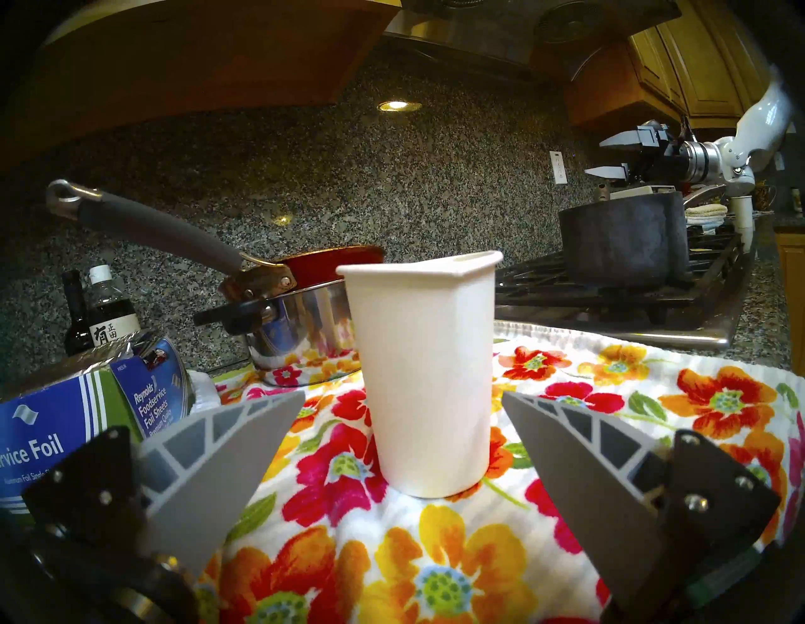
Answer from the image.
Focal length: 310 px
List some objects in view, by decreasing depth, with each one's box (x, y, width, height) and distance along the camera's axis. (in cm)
- white wall outlet: [549, 151, 19, 33]; 96.4 cm
- soy sauce bottle: [88, 265, 52, 81]; 34.2 cm
- stainless steel pot: [243, 280, 117, 107]; 31.0 cm
- black cooking pot: [559, 192, 130, 96]; 28.5 cm
- red frying pan: [46, 180, 338, 122]; 27.8 cm
- black gas stove: [495, 226, 259, 124]; 22.9 cm
- floral cloth: [196, 322, 609, 302]; 12.7 cm
- white paper cup: [336, 251, 166, 247]; 11.1 cm

